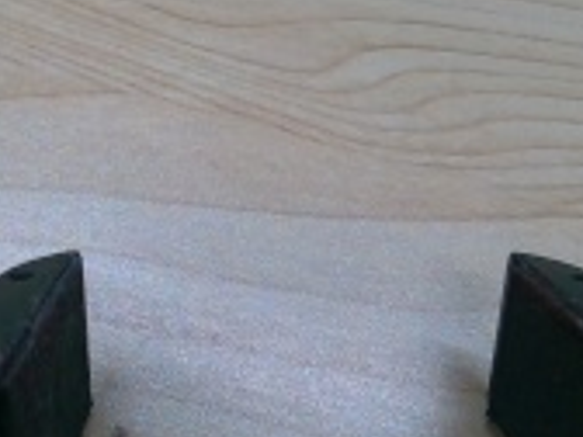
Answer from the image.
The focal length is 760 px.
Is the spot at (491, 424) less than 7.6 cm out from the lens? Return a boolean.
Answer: False
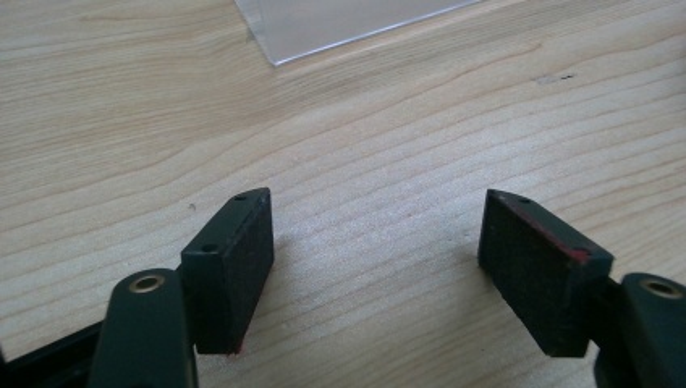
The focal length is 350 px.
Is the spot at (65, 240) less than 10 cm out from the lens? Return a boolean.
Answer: False
